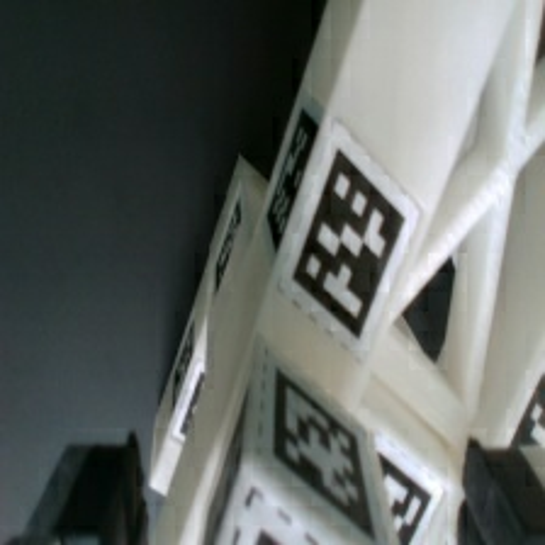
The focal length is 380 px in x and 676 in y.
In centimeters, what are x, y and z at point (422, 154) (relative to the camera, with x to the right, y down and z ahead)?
(3.4, -1.5, 9.1)

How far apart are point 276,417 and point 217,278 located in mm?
86

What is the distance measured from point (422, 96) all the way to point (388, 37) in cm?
1.1

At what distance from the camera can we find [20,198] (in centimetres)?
17.4

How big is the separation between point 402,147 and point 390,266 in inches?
0.65

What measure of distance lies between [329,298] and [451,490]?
0.166ft

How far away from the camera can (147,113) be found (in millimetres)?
173

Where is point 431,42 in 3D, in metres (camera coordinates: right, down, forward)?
(0.035, -0.028, 0.086)

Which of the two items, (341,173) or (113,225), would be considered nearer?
(341,173)

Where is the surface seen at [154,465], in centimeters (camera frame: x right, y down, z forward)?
(-5.6, 5.1, 17.7)

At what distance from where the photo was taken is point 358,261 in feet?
0.307

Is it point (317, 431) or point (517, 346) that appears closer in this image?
point (317, 431)

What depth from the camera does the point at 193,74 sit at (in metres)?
0.173

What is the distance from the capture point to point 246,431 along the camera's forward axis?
2.67 inches

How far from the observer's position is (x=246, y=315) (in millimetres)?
102

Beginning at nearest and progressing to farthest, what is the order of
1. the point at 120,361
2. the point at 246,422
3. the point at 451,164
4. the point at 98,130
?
1. the point at 246,422
2. the point at 451,164
3. the point at 98,130
4. the point at 120,361

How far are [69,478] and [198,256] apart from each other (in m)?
0.120

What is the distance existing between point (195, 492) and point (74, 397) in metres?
0.126

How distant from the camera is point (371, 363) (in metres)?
0.099

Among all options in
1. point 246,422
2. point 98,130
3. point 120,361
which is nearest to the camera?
point 246,422

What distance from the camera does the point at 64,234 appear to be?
0.179 metres

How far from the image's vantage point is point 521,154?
0.102m

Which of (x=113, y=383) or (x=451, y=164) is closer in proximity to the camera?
(x=451, y=164)
